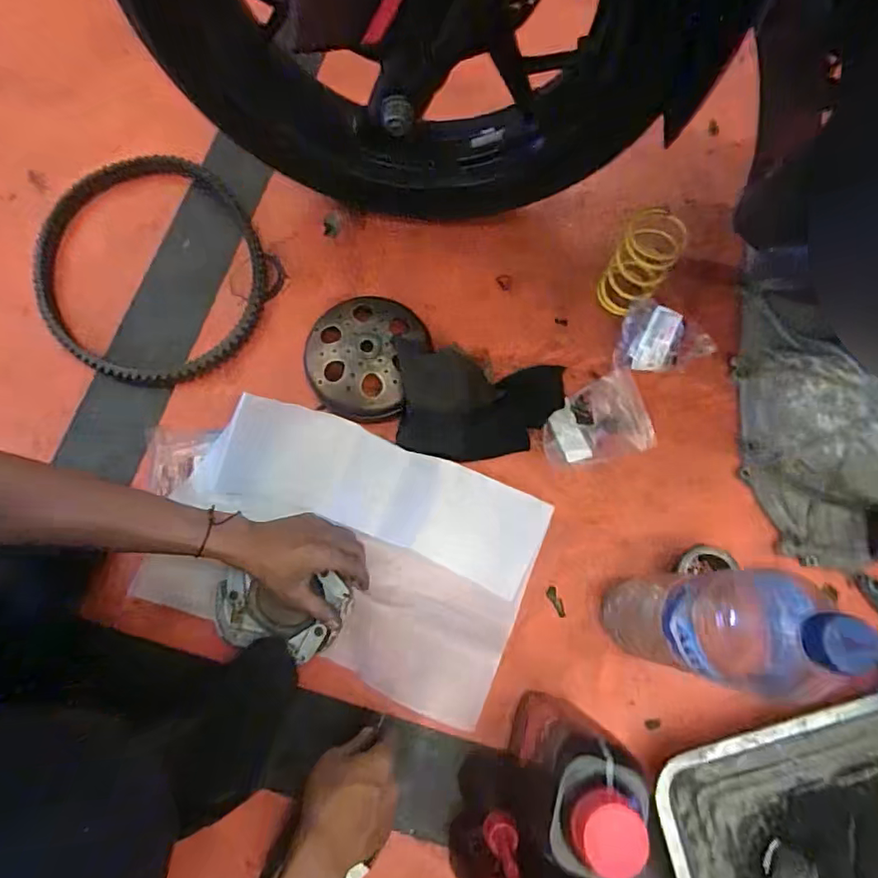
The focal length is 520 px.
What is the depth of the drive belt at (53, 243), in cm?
70.6
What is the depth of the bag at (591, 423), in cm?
63.0
